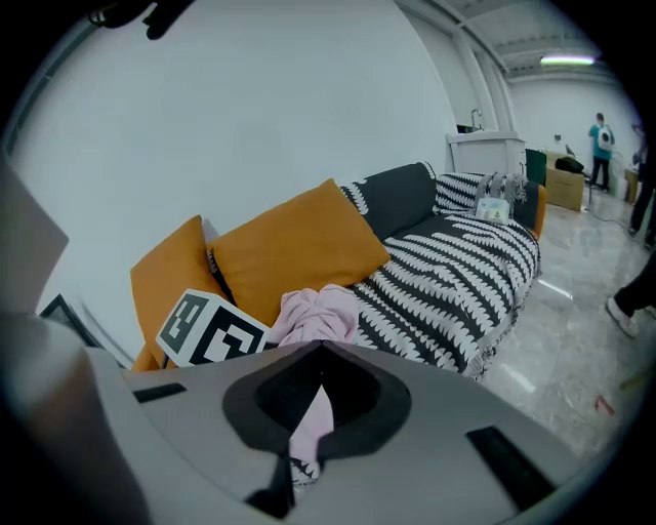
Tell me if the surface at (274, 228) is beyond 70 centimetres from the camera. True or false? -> false
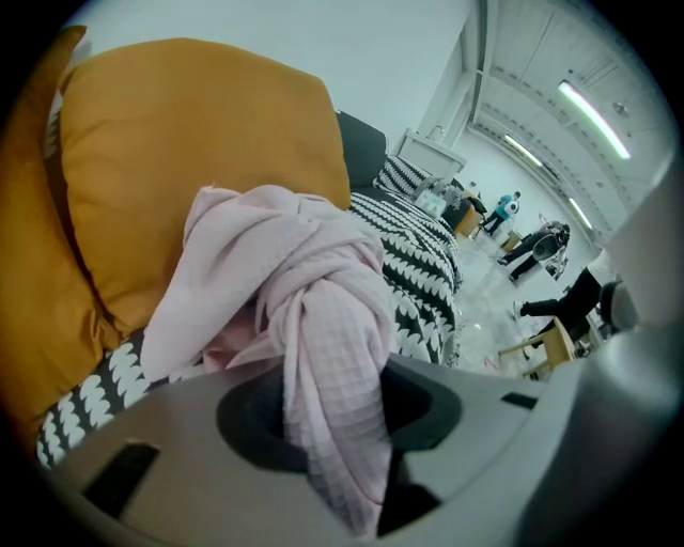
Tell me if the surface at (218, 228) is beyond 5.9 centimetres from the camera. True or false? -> true
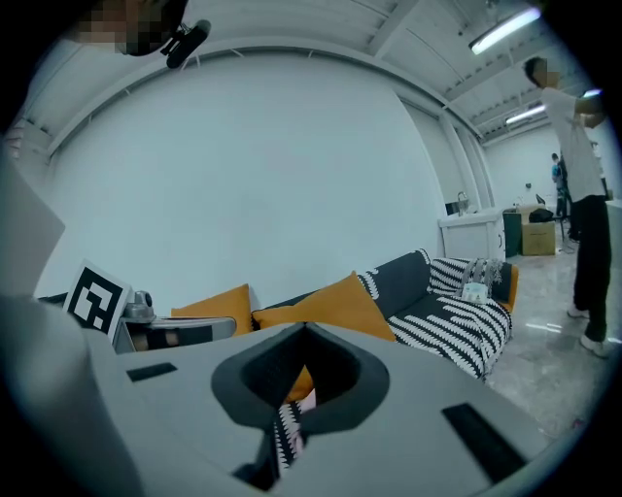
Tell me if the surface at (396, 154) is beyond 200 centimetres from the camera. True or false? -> false
